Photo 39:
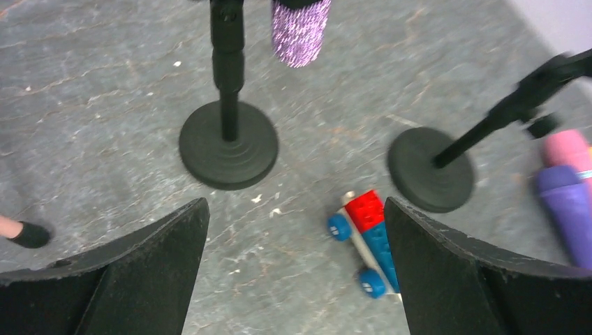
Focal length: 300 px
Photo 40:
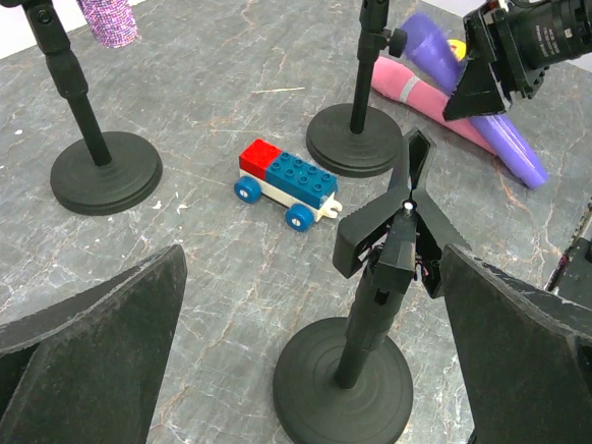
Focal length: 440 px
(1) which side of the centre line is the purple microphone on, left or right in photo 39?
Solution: right
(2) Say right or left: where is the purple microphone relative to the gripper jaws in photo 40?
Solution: left
